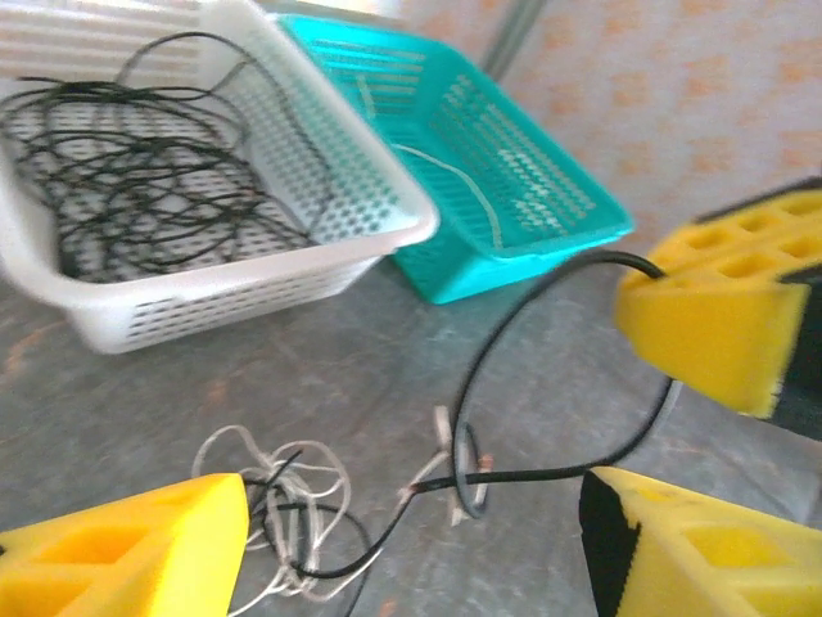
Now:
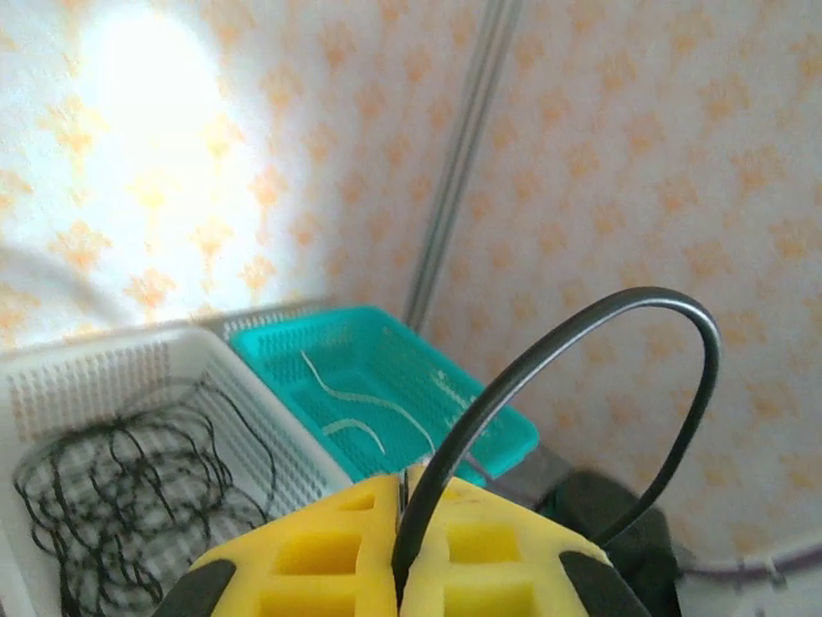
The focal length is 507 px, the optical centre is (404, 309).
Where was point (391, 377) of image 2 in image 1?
[455, 138]
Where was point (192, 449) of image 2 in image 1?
[217, 146]
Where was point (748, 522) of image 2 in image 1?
hidden
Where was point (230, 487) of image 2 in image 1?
[264, 196]
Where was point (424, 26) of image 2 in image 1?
out of view
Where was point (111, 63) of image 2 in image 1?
out of view
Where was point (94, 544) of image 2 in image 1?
[97, 210]
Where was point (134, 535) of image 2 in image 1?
[146, 214]
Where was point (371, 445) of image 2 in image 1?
hidden
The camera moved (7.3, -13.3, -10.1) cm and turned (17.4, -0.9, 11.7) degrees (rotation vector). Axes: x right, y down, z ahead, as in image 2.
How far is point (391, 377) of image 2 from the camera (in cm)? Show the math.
Match in image 1: (455, 138)
Lens distortion: small
With the camera's turn undone = (455, 138) rotated by (-17.4, 0.9, -11.7) degrees = (441, 290)
Shift in y = 290 - 377 = -87 px
Pixels from centre = 290 - 309 = -19 px
Depth = (focal length × move down - pixels from centre × move ahead) / shift = (507 × (-13.3) - (-19) × (-10.1)) / (-87) = (-6743.1 - 191.9) / (-87) = -6935 / (-87) = 79.7 cm
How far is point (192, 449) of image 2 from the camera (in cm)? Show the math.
Match in image 1: (217, 146)
Lens distortion: small
With the camera's turn undone = (217, 146) rotated by (-17.4, 0.9, -11.7) degrees = (220, 343)
Shift in y = 343 - 449 = -106 px
Pixels from centre = 343 - 309 = 34 px
Depth = (focal length × move down - pixels from centre × move ahead) / shift = (507 × (-13.3) - 34 × (-10.1)) / (-106) = (-6743.1 - (-343.4)) / (-106) = -6399.7 / (-106) = 60.4 cm
